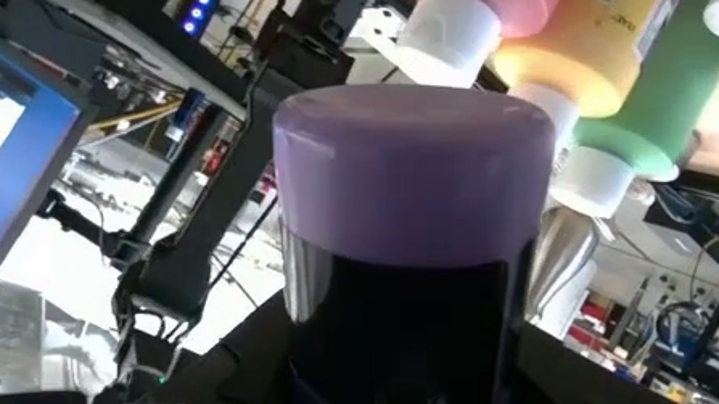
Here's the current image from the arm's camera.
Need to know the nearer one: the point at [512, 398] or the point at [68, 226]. The nearer to the camera, of the point at [512, 398] and the point at [68, 226], is the point at [512, 398].
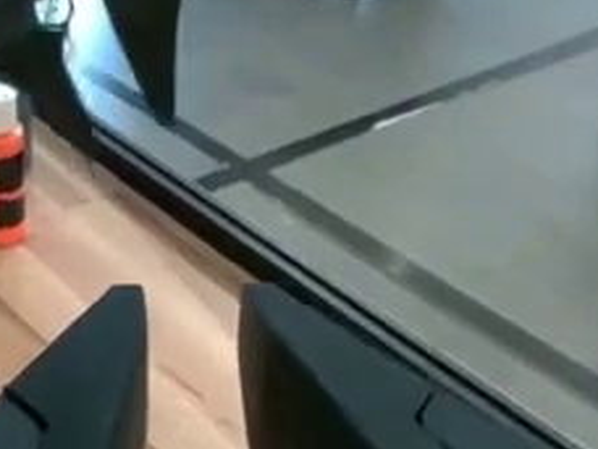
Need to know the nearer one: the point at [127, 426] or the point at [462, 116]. The nearer to the camera, of the point at [127, 426] and the point at [462, 116], is the point at [127, 426].
